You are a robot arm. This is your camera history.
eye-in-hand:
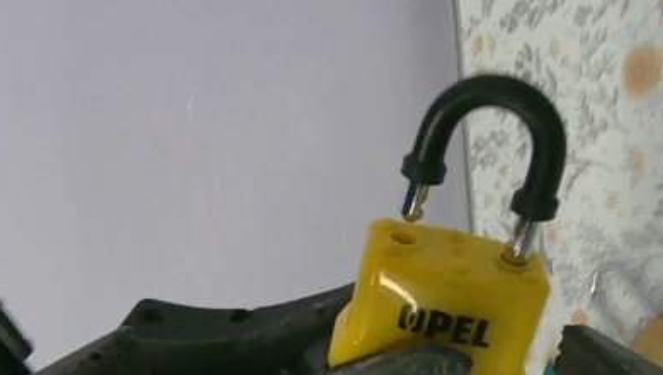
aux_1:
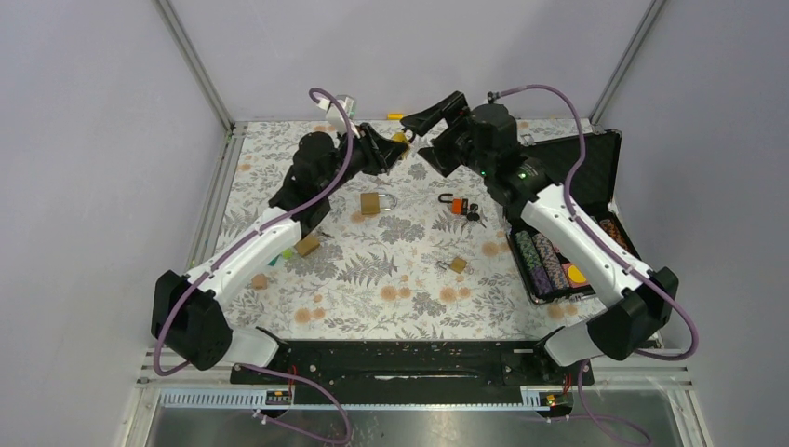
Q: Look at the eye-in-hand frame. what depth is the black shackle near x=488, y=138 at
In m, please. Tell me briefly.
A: Its depth is about 0.743 metres.
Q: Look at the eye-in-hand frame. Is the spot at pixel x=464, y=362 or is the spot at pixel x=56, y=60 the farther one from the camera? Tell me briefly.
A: The spot at pixel x=56, y=60 is deeper.
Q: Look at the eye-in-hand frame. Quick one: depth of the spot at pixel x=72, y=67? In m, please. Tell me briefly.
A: I'd estimate 0.734 metres.
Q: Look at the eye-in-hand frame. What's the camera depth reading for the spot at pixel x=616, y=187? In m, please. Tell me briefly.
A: I'd estimate 0.572 metres.
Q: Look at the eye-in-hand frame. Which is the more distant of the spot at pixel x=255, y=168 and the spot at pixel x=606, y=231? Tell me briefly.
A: The spot at pixel x=255, y=168 sits farther back.
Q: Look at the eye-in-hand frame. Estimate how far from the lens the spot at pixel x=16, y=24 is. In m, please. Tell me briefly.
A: 0.722 metres.
